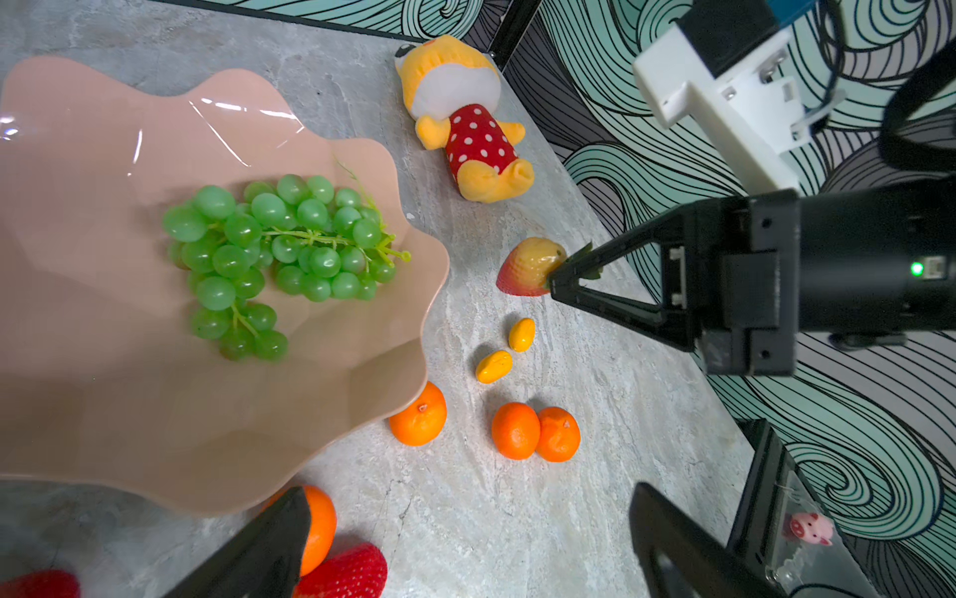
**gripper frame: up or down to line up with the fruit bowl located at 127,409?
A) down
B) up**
A

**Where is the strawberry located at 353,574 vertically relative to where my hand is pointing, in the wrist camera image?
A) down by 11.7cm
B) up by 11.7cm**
A

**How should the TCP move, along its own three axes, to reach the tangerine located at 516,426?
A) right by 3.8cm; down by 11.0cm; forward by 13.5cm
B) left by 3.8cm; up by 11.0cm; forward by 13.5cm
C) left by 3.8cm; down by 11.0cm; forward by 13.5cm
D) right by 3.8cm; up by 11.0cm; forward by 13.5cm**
A

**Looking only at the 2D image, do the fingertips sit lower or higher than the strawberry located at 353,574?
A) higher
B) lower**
A

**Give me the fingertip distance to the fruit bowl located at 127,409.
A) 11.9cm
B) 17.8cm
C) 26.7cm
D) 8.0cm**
B

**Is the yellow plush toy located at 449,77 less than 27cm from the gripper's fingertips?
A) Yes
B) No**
B

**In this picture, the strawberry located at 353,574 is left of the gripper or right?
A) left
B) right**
A

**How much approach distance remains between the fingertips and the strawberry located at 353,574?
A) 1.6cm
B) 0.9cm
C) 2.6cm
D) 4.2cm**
D

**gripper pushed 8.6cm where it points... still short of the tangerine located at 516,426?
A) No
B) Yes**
B

